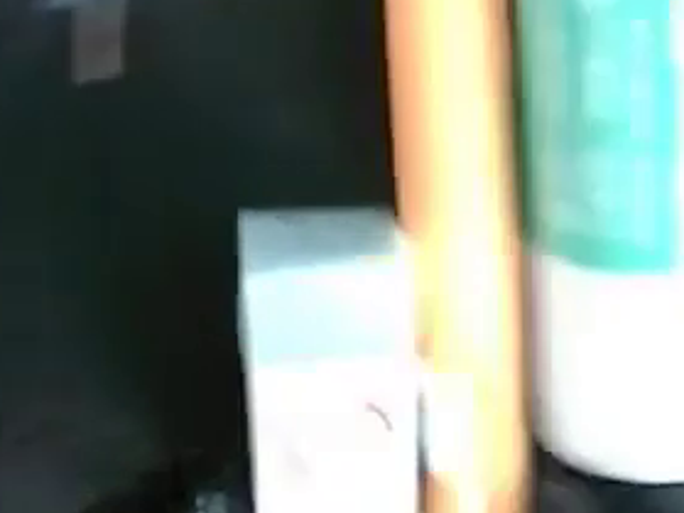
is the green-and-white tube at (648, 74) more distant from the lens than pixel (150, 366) no
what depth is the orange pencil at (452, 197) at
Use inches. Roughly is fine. Around 5 in.
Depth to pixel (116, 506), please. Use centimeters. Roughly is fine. 11 cm or so.
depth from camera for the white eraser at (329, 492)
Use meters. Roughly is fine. 0.12 m or so.
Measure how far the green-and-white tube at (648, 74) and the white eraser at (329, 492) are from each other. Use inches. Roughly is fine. Close to 2 in.
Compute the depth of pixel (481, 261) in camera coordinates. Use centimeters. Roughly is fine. It's roughly 12 cm from the lens.
